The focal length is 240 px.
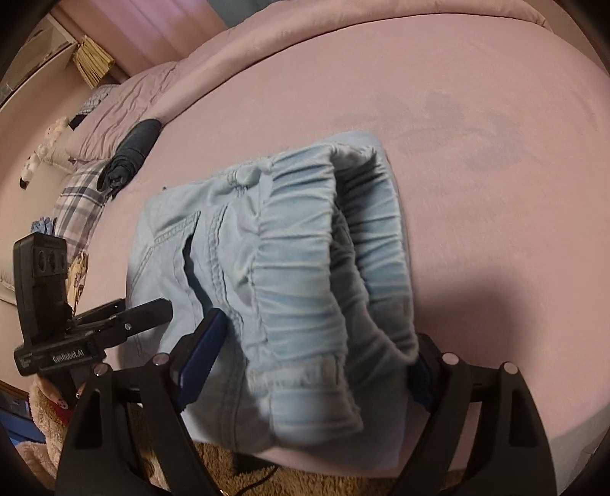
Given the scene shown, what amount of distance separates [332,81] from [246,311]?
10.57 inches

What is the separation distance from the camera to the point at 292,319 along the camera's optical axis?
78mm

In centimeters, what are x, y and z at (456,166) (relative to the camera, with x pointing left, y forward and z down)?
(-9.4, 11.8, -5.3)

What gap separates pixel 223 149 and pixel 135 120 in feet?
2.781

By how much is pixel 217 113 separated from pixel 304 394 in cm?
44.4

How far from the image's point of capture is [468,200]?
0.107 meters

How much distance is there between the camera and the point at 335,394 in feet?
0.223

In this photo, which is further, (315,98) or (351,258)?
(315,98)

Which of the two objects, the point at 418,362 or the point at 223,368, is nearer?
the point at 418,362

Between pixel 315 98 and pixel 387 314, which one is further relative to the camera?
pixel 315 98

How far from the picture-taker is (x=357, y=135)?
0.499 feet

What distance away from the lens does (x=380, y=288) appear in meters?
0.095

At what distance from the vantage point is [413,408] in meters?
0.079

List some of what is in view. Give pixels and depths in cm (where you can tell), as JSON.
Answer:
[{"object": "pink bed", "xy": [476, 114], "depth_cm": 12.4}, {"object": "rolled dark garment", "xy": [129, 156], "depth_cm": 45.6}, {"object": "plaid cloth", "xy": [79, 198]}, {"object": "tan shaggy rug", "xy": [213, 467]}]

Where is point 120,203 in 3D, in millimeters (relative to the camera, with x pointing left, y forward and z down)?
(491, 459, -122)

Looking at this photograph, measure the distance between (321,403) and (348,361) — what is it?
0.067 ft

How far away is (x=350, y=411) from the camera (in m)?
0.067

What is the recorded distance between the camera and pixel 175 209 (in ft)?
0.491
